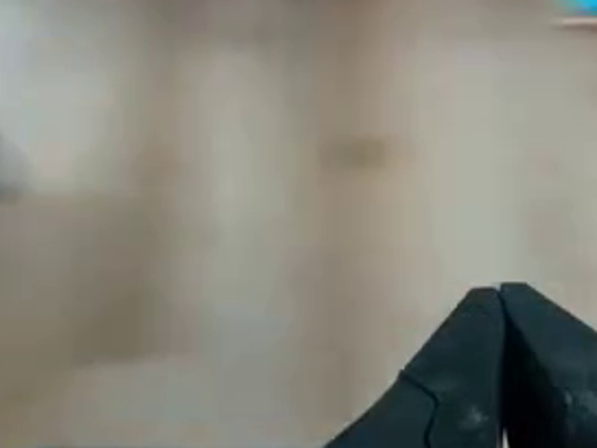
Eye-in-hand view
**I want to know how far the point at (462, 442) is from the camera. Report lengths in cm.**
6.0 centimetres

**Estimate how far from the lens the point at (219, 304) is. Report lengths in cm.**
33.3 centimetres

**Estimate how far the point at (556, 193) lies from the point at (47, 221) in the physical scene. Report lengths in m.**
0.249 metres

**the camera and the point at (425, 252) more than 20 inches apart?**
no

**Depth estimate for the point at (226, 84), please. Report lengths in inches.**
15.6 inches

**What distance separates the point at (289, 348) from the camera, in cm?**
32.0 centimetres

